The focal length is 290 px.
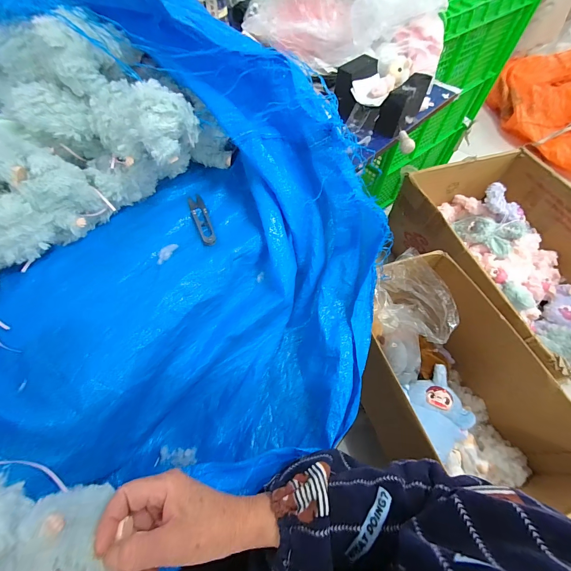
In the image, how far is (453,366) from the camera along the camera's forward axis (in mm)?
806

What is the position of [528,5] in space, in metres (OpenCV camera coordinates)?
(0.675, -0.778, 0.796)

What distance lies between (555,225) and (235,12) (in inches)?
46.30

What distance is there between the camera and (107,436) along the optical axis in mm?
322

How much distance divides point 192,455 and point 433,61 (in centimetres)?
87.8

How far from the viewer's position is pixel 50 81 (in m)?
0.368

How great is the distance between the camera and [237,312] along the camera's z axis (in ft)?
1.310

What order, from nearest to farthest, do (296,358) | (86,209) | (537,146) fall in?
1. (86,209)
2. (296,358)
3. (537,146)

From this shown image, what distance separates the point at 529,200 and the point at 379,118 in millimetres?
817

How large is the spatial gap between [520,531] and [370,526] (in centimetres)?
11.0

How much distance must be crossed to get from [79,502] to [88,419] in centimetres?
8.8

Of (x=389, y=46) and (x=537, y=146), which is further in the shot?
(x=537, y=146)

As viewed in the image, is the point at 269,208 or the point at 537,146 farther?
the point at 537,146

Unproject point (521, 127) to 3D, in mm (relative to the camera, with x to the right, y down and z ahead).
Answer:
(1129, -756, 1371)

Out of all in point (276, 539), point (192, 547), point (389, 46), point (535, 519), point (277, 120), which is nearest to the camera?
point (535, 519)

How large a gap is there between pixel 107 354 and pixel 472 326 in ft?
2.593

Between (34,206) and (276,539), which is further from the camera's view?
(34,206)

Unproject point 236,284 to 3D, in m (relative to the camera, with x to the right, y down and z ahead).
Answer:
(-0.069, -0.001, 0.405)

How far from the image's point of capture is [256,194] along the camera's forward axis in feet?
1.341

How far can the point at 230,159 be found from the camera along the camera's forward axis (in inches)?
18.89

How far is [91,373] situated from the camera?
1.015 feet

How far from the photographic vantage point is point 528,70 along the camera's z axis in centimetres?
162.7

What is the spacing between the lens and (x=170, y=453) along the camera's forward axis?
0.410 meters
